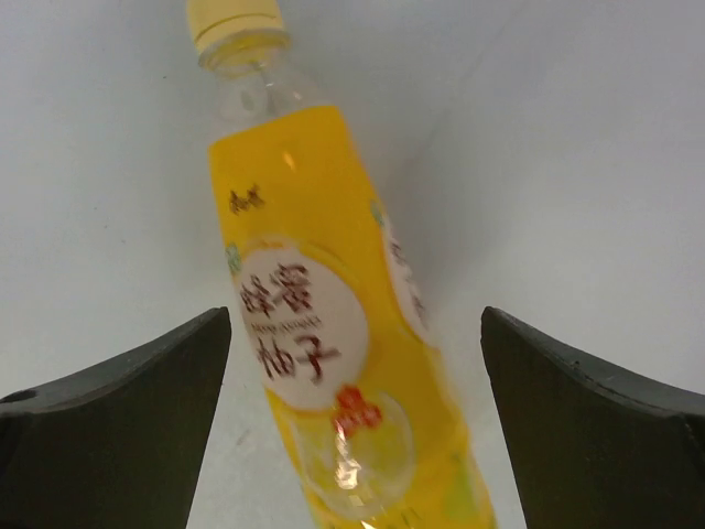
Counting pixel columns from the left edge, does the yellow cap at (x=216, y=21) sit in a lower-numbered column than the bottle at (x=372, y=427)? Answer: yes
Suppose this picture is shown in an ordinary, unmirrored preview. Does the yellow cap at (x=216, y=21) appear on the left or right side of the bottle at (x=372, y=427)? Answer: left
